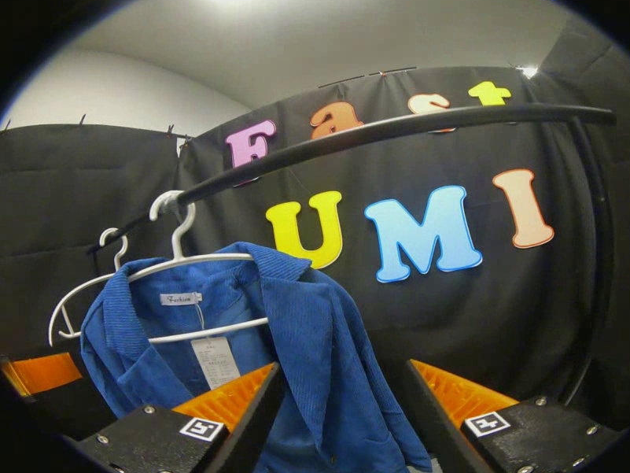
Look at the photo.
The surface at x=197, y=416 appears at a camera distance of 7 centimeters.
Seen from the camera, the surface at x=216, y=120 lies further off than the surface at x=352, y=378 by about 216 centimeters.
Measured in 3D, the distance from the surface at x=216, y=120 to the surface at x=540, y=186 is 292 centimeters.
The z-distance from the camera to the surface at x=407, y=166 is 78 centimeters.
The camera depth at the surface at x=292, y=424 is 25 centimeters.
The picture puts the surface at x=540, y=186 at a depth of 57 centimeters.
The picture puts the surface at x=202, y=352 at a depth of 26 centimeters.
Taking depth into account, the surface at x=407, y=166 and the surface at x=202, y=352 are 81 centimeters apart.
